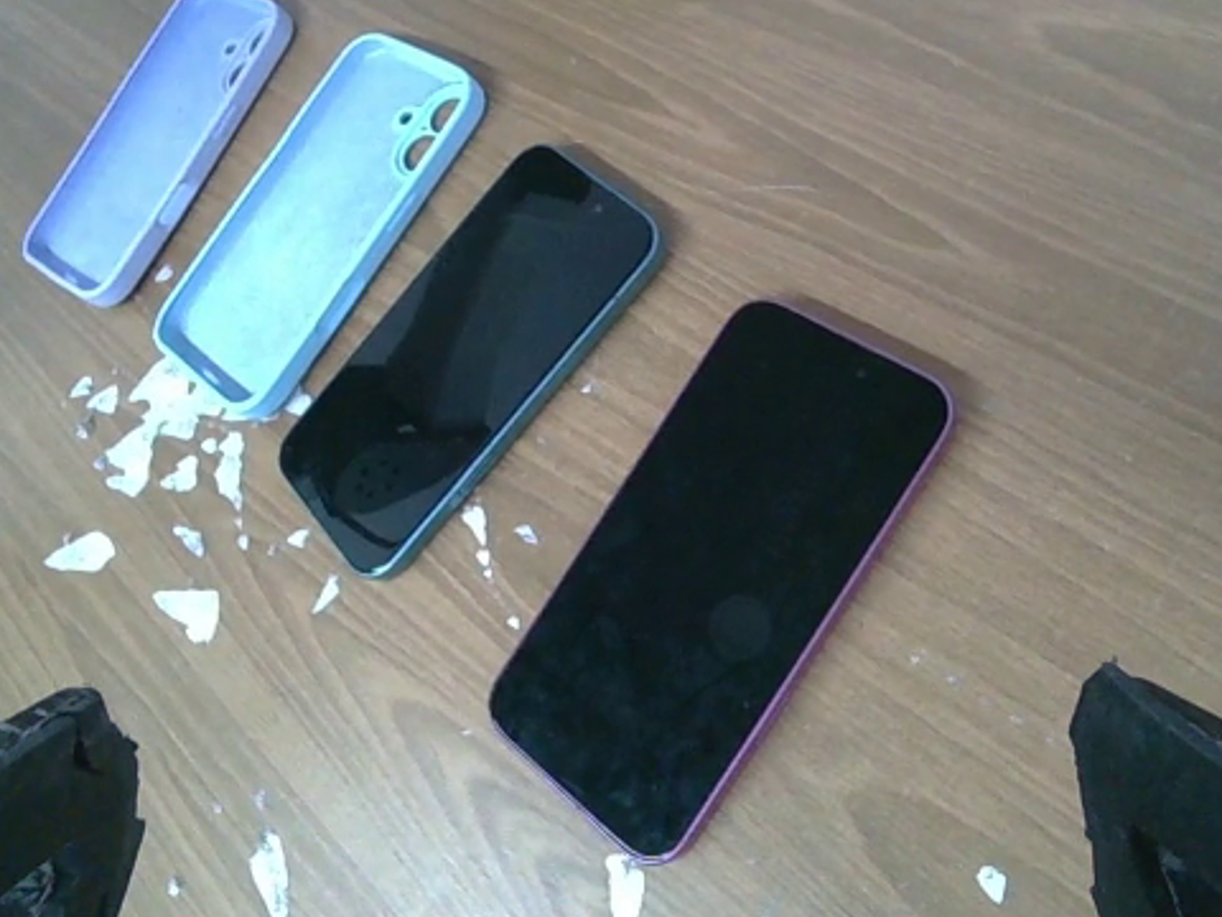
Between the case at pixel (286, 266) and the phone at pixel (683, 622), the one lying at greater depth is the case.
